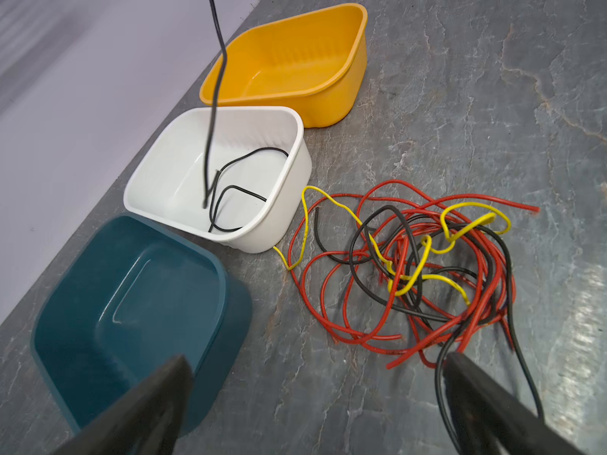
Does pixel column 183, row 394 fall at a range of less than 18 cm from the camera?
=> yes
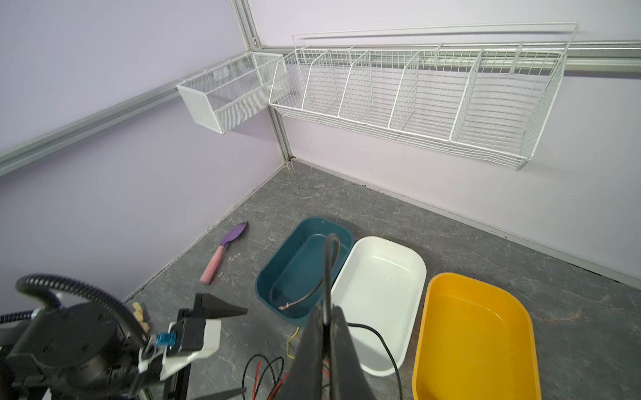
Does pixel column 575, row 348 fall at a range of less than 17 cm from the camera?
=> no
